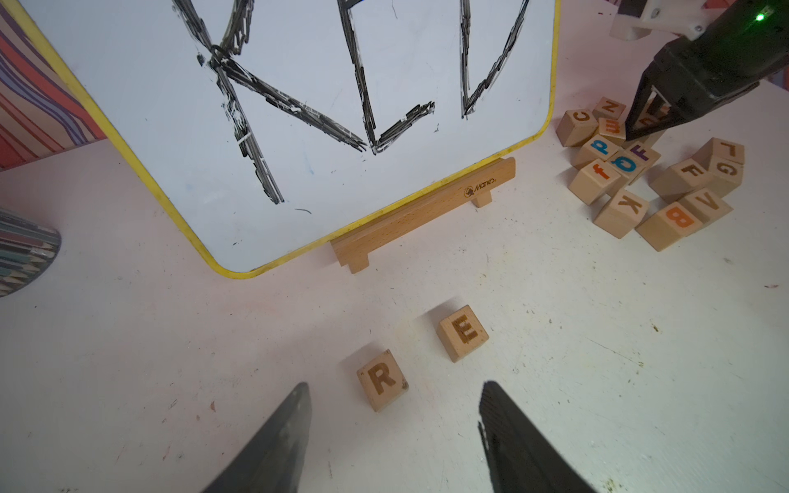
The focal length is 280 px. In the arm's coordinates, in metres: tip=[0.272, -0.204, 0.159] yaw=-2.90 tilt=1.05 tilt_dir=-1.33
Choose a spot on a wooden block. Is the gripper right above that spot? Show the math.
Wooden block: at (382, 378)
Going straight down, the gripper lands at: (398, 420)
Error right in the picture ≈ -0.011 m
Error up in the picture ≈ 0.023 m
Picture right, in the arm's axes = (cos(yaw), sin(yaw)) = (cos(-2.90), sin(-2.90)) = (-0.971, -0.239)
Picture up, in the arm's axes = (-sin(yaw), cos(yaw)) = (0.239, -0.971)
Move = error right · picture right + error up · picture up = -0.011 · (-0.971, -0.239) + 0.023 · (0.239, -0.971) = (0.016, -0.020) m
Goal = tip + move = (0.272, -0.204) + (0.016, -0.020) = (0.288, -0.224) m
Length of the move = √(0.016² + (-0.020)²) = 0.026 m
Lined up (within 0.02 m)? 0.026 ≥ 0.02, so no
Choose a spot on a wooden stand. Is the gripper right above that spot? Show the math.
Wooden stand: at (472, 187)
Going straight down, the gripper lands at: (398, 420)
Error right in the picture ≈ 0.072 m
Error up in the picture ≈ 0.170 m
Picture right, in the arm's axes = (cos(yaw), sin(yaw)) = (cos(-2.90), sin(-2.90)) = (-0.971, -0.239)
Picture up, in the arm's axes = (-sin(yaw), cos(yaw)) = (0.239, -0.971)
Move = error right · picture right + error up · picture up = 0.072 · (-0.971, -0.239) + 0.170 · (0.239, -0.971) = (-0.029, -0.182) m
Goal = tip + move = (0.272, -0.204) + (-0.029, -0.182) = (0.243, -0.386) m
Length of the move = √((-0.029)² + (-0.182)²) = 0.184 m
Lined up (within 0.02 m)? 0.184 ≥ 0.02, so no
